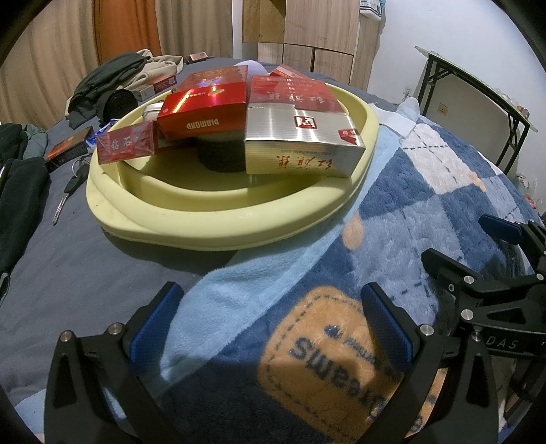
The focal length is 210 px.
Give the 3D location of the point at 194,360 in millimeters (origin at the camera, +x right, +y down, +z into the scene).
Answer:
(-35, 64, 80)

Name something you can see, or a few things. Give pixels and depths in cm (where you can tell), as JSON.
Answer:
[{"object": "dark red pack", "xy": [68, 147]}, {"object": "red carton marked DIAMOND", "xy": [204, 113], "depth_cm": 10.3}, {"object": "blue checked blanket", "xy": [392, 211], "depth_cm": 13.6}, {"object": "small red pack", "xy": [126, 143], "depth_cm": 10.6}, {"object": "grey sheet", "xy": [78, 259]}, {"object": "pale yellow tray", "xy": [218, 222], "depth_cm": 9.3}]

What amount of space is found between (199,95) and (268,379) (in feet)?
0.523

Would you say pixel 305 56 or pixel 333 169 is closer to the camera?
pixel 333 169

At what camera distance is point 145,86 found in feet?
0.970

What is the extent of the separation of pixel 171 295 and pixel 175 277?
1.9 centimetres

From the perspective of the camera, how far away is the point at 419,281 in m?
0.105

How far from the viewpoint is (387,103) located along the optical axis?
28.9 centimetres

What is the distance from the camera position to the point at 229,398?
0.071 metres

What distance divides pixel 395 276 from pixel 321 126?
0.095 meters

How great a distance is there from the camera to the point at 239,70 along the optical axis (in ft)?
0.428

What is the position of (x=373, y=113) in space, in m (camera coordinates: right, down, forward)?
(0.105, -0.112, 0.173)

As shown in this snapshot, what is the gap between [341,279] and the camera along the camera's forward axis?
0.109 meters

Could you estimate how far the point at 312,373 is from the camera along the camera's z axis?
0.262ft

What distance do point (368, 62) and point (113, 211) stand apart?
85.26 inches

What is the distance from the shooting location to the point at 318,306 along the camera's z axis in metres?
0.101

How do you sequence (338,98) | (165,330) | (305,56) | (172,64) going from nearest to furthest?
(165,330)
(338,98)
(172,64)
(305,56)

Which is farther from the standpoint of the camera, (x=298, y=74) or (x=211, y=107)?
(x=298, y=74)
